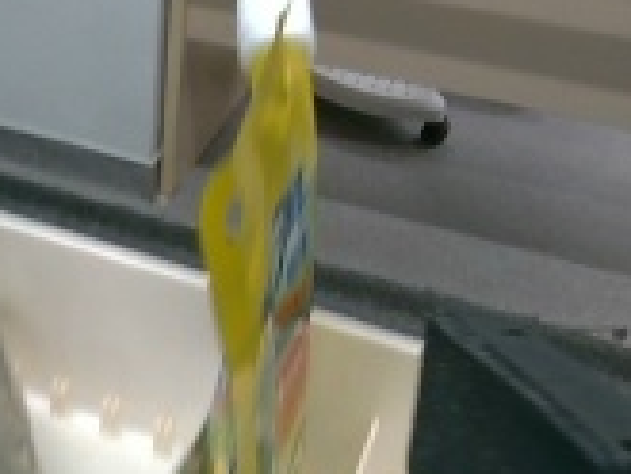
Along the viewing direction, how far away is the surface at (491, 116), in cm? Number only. 204.8
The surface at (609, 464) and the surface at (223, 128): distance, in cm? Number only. 182.9
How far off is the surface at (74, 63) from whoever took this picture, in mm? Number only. 1481
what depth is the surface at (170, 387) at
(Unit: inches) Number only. 13.0
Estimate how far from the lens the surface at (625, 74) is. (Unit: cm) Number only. 133.0
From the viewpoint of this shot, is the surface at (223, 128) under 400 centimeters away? yes
